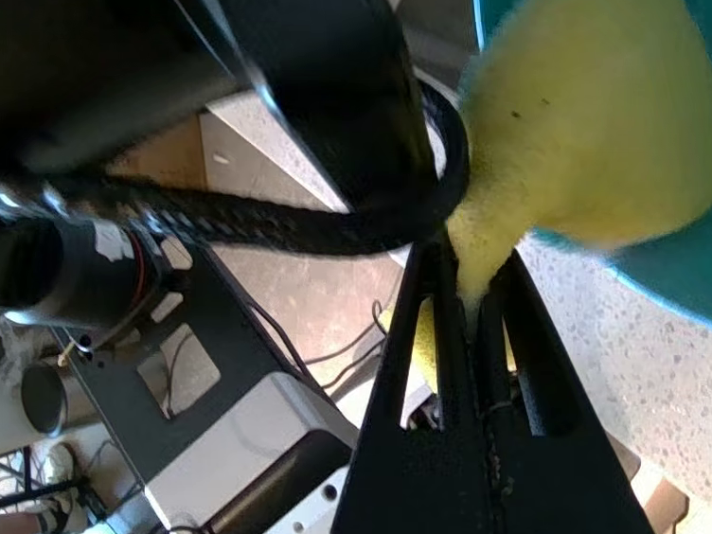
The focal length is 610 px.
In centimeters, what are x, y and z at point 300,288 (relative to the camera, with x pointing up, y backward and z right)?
(-5.6, -160.2, -14.1)

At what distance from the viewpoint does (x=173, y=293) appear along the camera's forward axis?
0.51 metres

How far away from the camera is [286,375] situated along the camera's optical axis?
46.0 centimetres

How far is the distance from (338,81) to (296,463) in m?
0.40

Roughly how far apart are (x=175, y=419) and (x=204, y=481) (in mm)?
56

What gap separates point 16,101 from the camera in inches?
4.06

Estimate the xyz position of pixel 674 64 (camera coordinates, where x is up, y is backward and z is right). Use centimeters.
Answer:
(4.3, -12.3, 6.7)

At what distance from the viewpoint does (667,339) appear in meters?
0.29

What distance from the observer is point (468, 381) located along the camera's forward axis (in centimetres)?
9.3

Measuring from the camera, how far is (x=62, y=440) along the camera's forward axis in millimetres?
2257

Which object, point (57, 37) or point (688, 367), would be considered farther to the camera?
point (688, 367)

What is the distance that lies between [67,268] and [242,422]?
0.16 m

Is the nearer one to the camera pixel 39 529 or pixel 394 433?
pixel 394 433

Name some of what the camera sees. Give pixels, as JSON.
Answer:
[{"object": "yellow sponge", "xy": [600, 119]}]

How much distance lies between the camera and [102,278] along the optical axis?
0.46 m

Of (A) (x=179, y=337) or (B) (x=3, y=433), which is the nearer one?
(A) (x=179, y=337)

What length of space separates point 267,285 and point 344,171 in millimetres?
1574

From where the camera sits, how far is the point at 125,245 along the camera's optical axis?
1.594 ft
